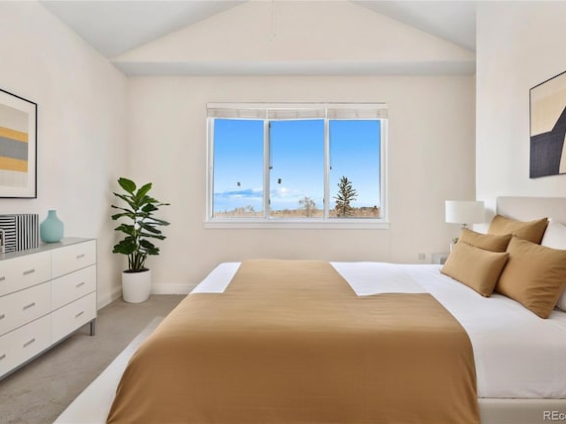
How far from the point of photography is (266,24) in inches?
155

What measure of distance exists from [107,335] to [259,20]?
11.5ft

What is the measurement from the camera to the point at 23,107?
274 centimetres

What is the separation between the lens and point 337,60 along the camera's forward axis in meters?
3.88

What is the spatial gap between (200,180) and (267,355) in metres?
3.26

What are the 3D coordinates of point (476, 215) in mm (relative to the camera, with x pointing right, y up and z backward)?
(1607, -29, -2941)

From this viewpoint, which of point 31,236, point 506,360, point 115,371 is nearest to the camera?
point 506,360

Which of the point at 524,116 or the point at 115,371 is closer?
the point at 115,371

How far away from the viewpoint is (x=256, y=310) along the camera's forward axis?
1739mm

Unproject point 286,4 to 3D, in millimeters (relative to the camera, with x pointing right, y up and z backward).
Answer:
(45, 2260, -3896)

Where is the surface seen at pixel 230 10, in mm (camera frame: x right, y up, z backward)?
(-578, 2227, -3966)

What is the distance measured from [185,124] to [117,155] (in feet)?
2.85

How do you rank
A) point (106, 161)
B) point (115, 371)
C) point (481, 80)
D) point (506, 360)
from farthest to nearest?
point (106, 161), point (481, 80), point (115, 371), point (506, 360)

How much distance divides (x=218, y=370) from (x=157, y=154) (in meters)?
3.51

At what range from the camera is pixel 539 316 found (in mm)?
1666

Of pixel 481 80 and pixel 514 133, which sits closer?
pixel 514 133

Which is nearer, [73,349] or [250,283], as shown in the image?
[250,283]

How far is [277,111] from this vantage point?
438cm

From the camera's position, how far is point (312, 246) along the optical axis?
438 centimetres

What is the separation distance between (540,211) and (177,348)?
236cm

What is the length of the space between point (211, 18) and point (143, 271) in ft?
9.55

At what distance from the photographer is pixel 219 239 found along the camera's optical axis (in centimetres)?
440

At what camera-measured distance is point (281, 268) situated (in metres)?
2.72
